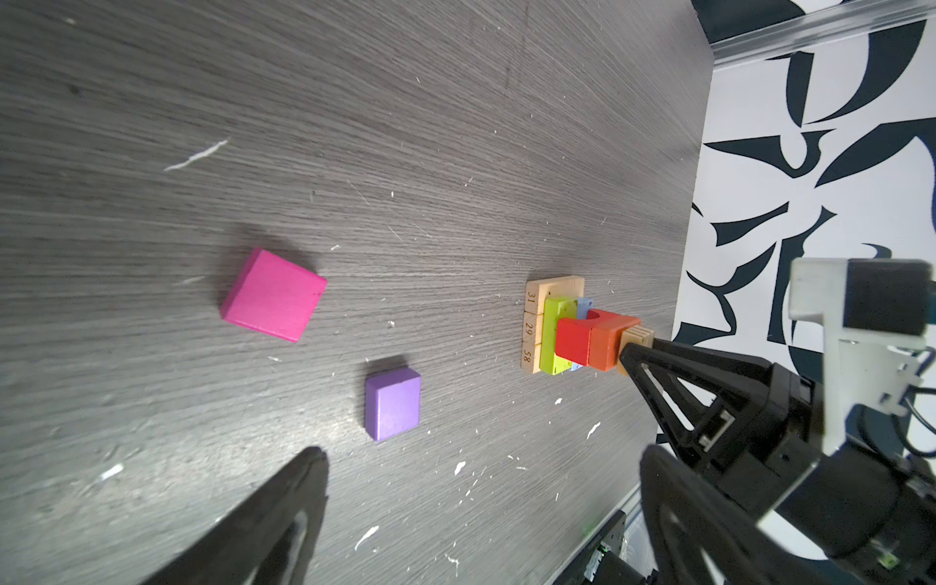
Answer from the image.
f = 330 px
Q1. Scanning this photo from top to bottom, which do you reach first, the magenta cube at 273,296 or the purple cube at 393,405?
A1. The magenta cube.

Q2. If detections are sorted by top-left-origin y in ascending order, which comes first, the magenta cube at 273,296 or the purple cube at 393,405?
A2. The magenta cube.

